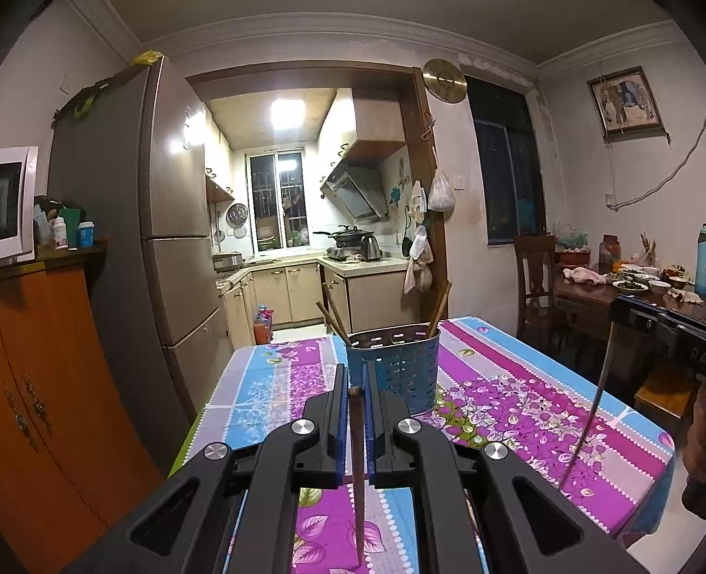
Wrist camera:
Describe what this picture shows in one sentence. A black gripper holds a thin wooden stick above a colorful cloth-covered table with a blue basket of sticks on it, with a lit kitchen, a tall fridge and a dining table in the background.
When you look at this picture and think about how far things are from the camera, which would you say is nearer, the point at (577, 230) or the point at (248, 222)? The point at (577, 230)
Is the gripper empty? No, it is holding a stick.
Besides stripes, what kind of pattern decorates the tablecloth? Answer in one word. Floral
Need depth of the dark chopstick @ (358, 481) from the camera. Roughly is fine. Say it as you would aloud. Eleven centimetres
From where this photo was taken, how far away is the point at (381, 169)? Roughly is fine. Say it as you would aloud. Two hundred forty-two centimetres
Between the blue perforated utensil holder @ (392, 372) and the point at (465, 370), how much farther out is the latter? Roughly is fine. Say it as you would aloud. Fifteen centimetres
